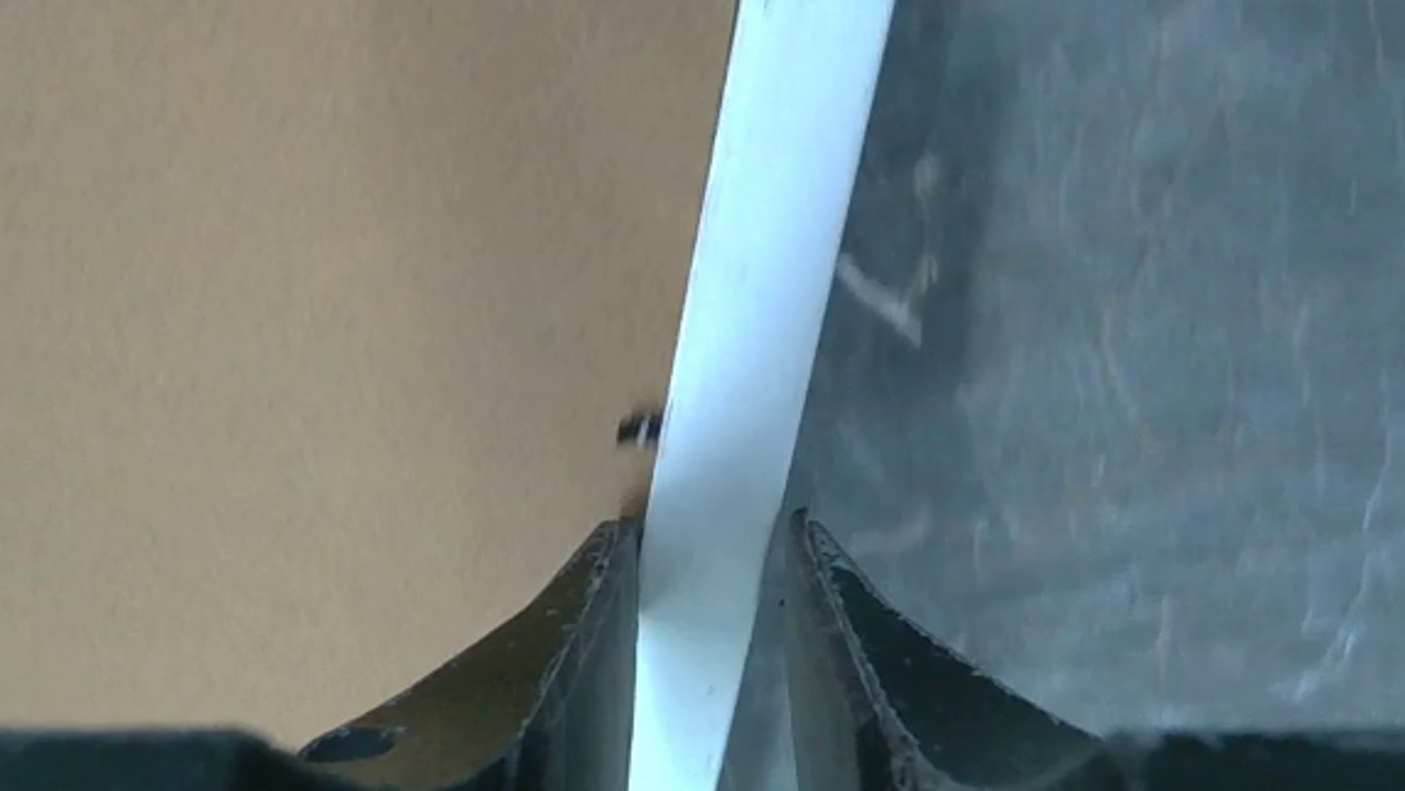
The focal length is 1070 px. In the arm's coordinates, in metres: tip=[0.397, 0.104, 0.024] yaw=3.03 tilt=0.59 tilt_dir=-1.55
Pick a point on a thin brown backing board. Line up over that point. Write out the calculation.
Thin brown backing board: at (197, 173)
Spot straight below the gripper: (719, 515)
Error right in the image ~ -0.077 m
Error up in the image ~ 0.050 m
Image right, in the arm's axes = (cos(yaw), sin(yaw)) = (cos(3.03), sin(3.03)) = (-0.994, 0.111)
Image up, in the arm's axes = (-sin(yaw), cos(yaw)) = (-0.111, -0.994)
Move = error right * image right + error up * image up = -0.077 * (-0.994, 0.111) + 0.050 * (-0.111, -0.994) = (0.071, -0.058) m
New position = tip + move = (0.397, 0.104) + (0.071, -0.058) = (0.468, 0.046) m
Distance to move = sqrt(0.071**2 + (-0.058)**2) = 0.092 m
Already lined up (within 0.02 m)? 0.092 >= 0.02, so no
